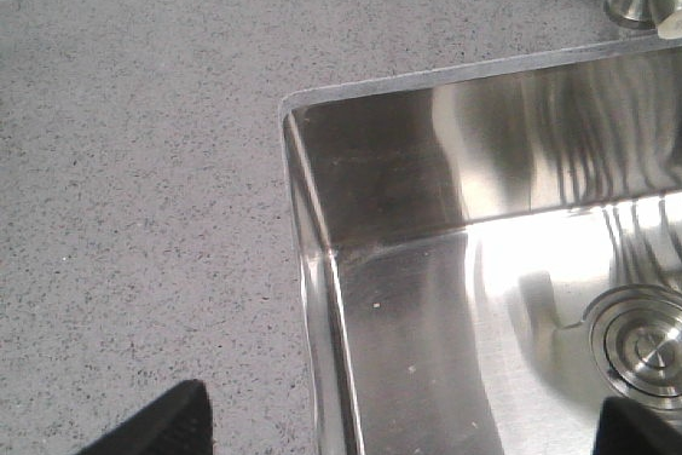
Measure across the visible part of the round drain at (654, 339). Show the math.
Actual size ≈ 11.8 cm
Endpoints: (642, 285), (670, 412)
Size in pixels = √((670 − 642)² + (412 − 285)²) = 130 px
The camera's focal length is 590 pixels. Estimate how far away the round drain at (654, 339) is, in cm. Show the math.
Depth = focal length × actual size ÷ size in pixels = 590 × 11.8 ÷ 130 = 53.6 cm
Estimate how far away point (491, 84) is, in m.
0.458
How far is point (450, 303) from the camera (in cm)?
55.3
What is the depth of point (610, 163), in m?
0.560
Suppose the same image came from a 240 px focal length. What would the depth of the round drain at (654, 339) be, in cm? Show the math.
Depth = focal length × actual size ÷ size in pixels = 240 × 11.8 ÷ 130 = 21.8 cm
